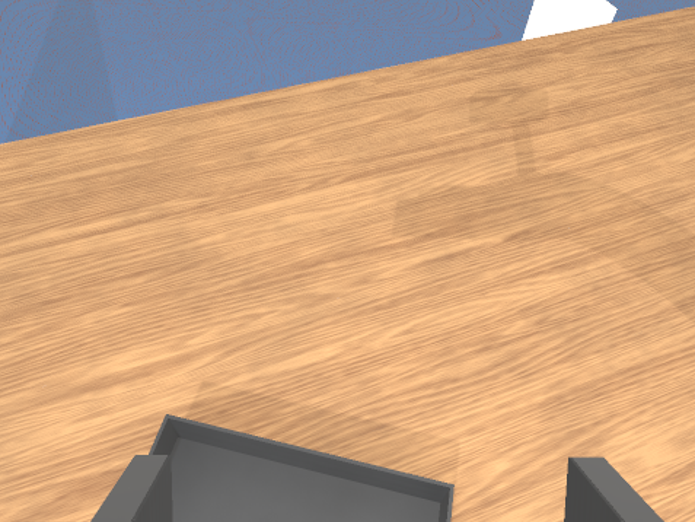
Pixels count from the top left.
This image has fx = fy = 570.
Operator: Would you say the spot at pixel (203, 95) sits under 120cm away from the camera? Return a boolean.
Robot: False
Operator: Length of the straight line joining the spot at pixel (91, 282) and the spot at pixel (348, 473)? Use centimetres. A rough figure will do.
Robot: It's about 27cm.
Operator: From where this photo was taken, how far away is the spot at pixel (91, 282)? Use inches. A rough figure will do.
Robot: It's roughly 19in from the lens.
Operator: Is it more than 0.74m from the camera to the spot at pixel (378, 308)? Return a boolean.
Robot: False
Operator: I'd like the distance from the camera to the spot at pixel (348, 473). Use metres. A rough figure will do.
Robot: Looks like 0.38m.
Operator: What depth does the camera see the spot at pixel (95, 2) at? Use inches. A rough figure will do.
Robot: It's roughly 88in from the lens.
